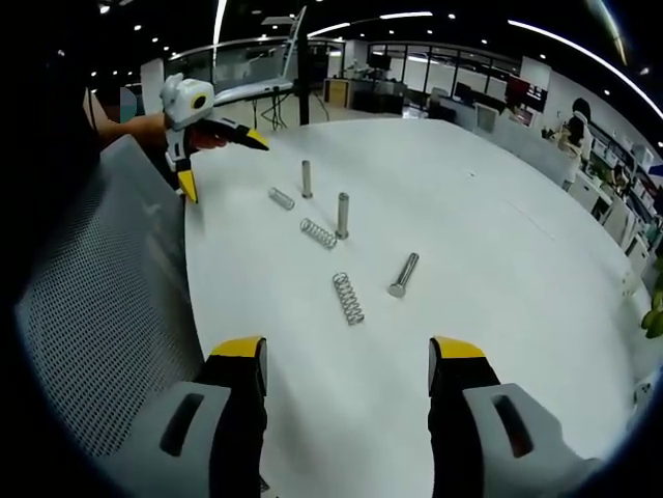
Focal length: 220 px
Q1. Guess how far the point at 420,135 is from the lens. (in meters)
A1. 0.650

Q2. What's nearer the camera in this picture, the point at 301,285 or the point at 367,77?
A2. point at 301,285

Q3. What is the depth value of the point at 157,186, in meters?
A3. 0.269

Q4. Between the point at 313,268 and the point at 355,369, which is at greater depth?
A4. point at 313,268

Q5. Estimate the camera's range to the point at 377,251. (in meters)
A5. 0.252

